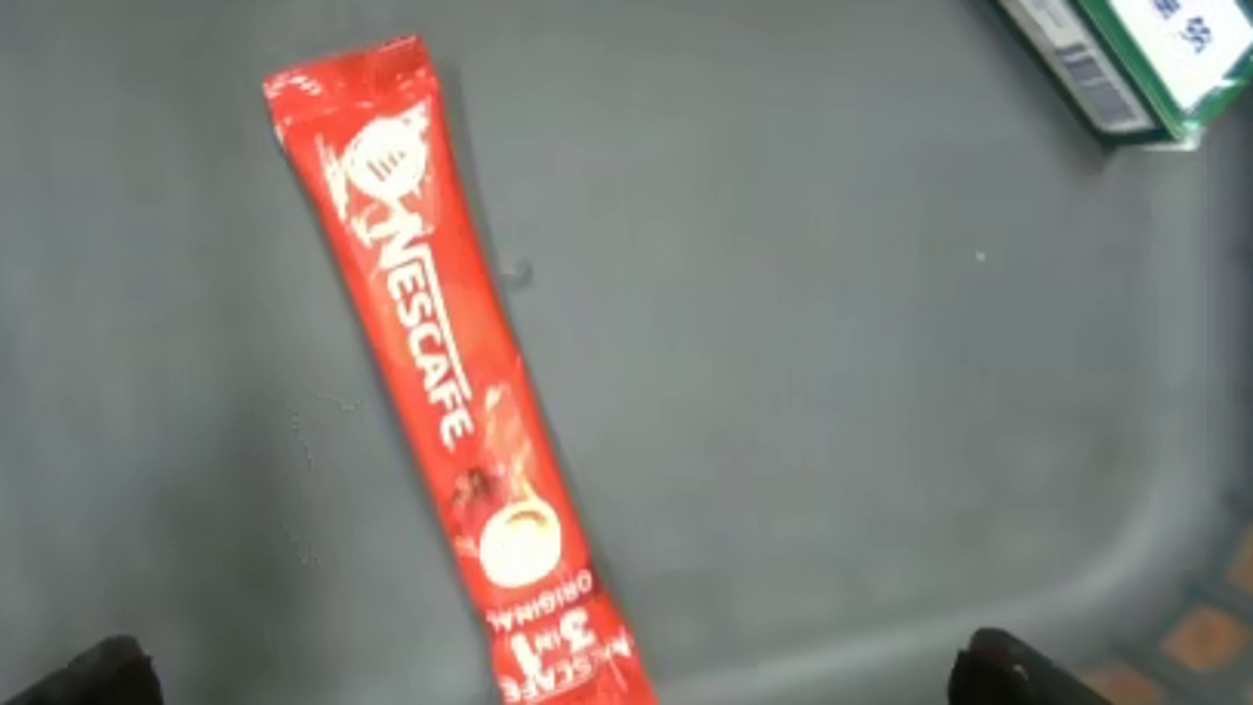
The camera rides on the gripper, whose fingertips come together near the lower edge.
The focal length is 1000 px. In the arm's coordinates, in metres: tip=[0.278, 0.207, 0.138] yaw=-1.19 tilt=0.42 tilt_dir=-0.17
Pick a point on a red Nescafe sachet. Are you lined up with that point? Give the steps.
Red Nescafe sachet: at (463, 398)
Spot straight below the gripper: (428, 440)
Error right in the picture: about 0.007 m
Error up in the picture: about 0.009 m
Picture right, in the arm's axes = (cos(yaw), sin(yaw)) = (cos(-1.19), sin(-1.19)) = (0.372, -0.928)
Picture up, in the arm's axes = (-sin(yaw), cos(yaw)) = (0.928, 0.372)
Move = error right * picture right + error up * picture up = 0.007 * (0.372, -0.928) + 0.009 * (0.928, 0.372) = (0.011, -0.003) m
Target = tip + move = (0.278, 0.207) + (0.011, -0.003) = (0.289, 0.204) m
Length of the move = sqrt(0.011^2 + (-0.003)^2) = 0.011 m
Lined up (within 0.02 m)? 0.011 < 0.02, so yes
